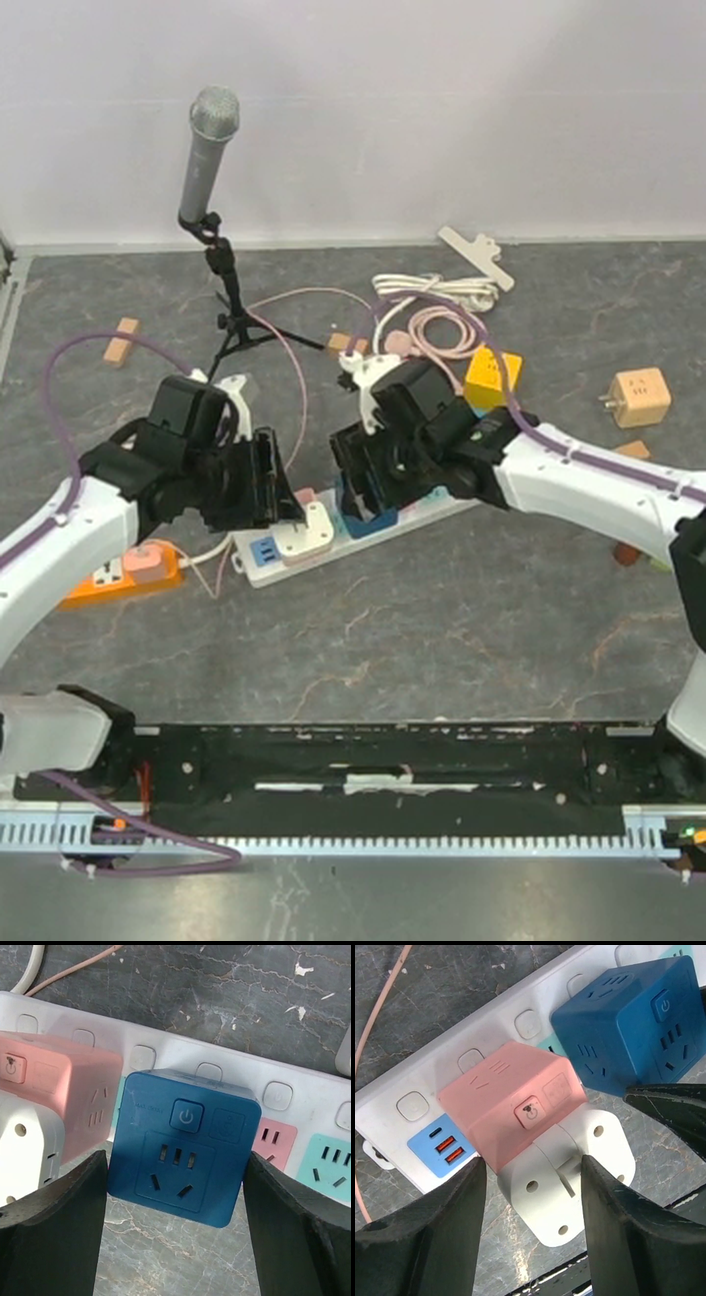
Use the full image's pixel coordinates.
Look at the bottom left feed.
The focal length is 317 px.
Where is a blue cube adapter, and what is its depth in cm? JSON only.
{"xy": [183, 1146], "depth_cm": 13.4}
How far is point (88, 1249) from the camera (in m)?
0.111
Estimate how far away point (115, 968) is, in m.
0.218
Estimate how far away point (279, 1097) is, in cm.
18.1
